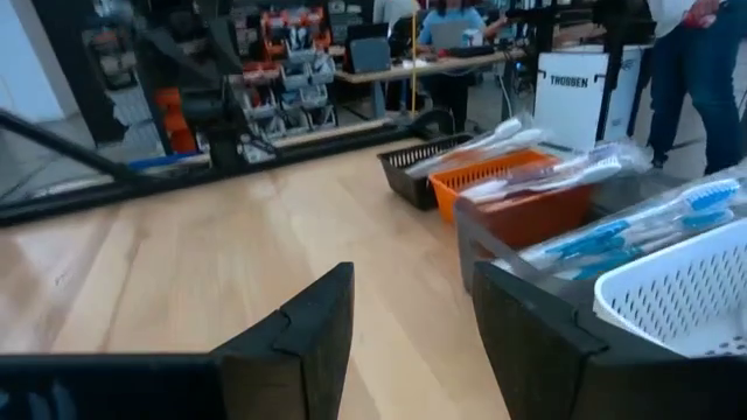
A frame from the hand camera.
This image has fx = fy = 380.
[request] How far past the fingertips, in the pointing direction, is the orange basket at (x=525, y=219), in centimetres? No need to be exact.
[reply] The orange basket at (x=525, y=219): 25 cm.
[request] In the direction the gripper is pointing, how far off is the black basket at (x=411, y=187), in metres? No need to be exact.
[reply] Something like 0.36 m.
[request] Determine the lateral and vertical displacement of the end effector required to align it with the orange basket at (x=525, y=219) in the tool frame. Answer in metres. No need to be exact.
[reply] The alignment correction needed for the orange basket at (x=525, y=219) in the end effector's frame is 0.14 m to the right and 0.08 m down.
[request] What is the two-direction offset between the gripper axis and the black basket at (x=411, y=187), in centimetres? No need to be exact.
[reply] In the gripper frame, pointing the fingers straight at the black basket at (x=411, y=187) calls for a shift of 3 cm to the right and 8 cm down.
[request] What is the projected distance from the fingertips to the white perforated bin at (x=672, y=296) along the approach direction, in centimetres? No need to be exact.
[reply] 12 cm or so.
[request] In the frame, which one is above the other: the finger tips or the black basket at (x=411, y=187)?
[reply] The black basket at (x=411, y=187) appears above the finger tips in the frame.
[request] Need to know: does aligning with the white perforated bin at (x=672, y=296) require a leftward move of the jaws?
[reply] no
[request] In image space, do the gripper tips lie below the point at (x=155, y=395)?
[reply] No.
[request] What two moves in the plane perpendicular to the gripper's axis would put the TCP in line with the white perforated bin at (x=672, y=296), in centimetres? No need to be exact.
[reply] It's 19 cm to the right and 8 cm down.
